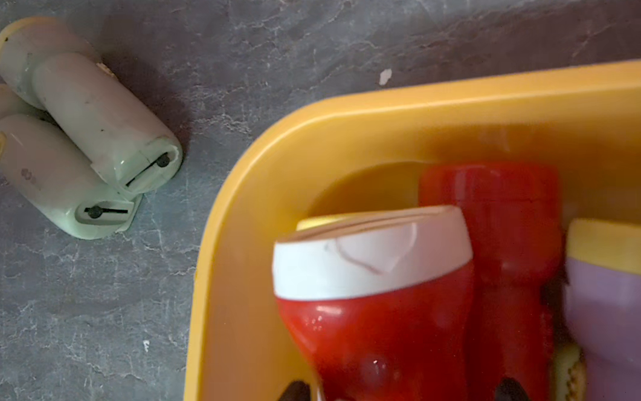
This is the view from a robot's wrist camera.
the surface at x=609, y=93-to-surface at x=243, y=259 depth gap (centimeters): 5.9
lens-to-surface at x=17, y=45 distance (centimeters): 25.0
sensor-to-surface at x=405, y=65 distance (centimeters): 17.3
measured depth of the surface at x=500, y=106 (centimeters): 9.3
